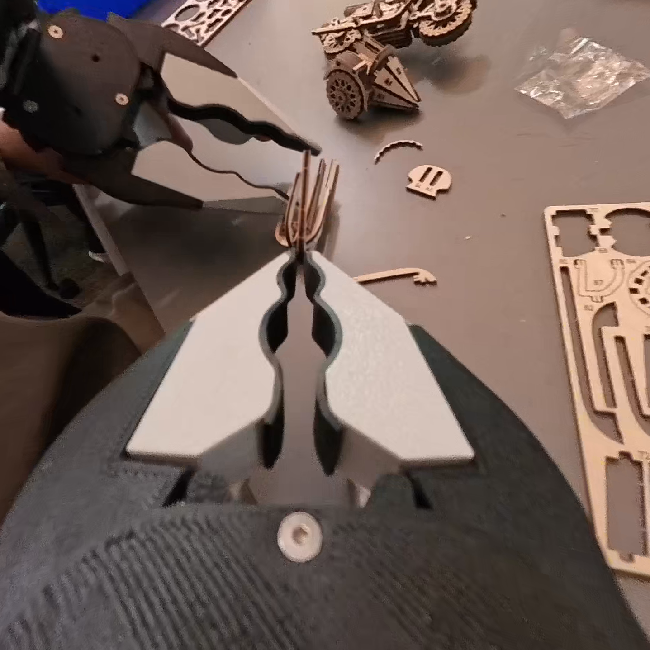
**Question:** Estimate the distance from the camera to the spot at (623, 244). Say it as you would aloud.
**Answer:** one hundred ninety-four millimetres

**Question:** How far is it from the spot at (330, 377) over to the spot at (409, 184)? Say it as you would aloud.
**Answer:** one hundred ninety-five millimetres

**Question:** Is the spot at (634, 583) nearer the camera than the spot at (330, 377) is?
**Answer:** no

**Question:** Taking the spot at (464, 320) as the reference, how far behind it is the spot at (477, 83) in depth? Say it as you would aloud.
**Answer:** fifty-one millimetres

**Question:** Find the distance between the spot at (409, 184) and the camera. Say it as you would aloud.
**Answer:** two hundred thirty-five millimetres

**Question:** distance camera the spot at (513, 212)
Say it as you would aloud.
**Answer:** two hundred thirteen millimetres

